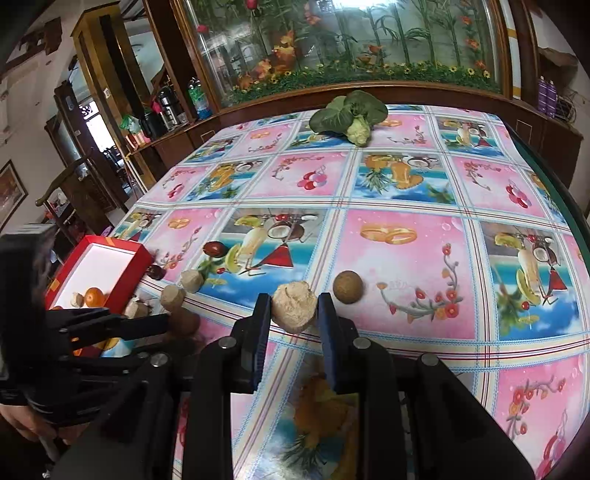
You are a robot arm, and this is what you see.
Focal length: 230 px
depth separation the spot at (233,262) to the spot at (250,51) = 699 mm
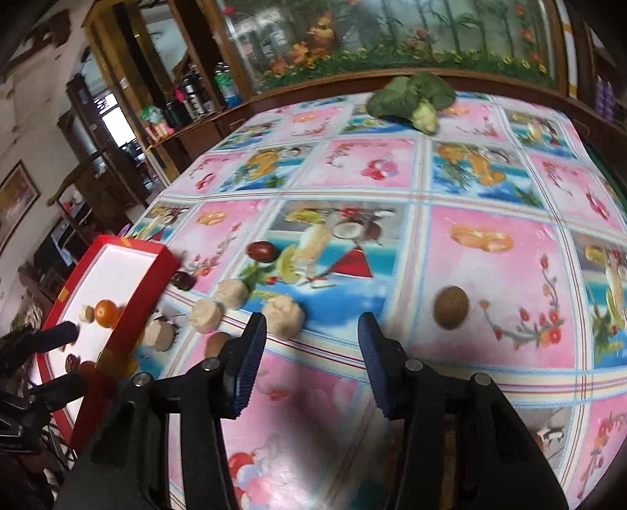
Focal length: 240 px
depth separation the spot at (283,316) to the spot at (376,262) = 23 mm
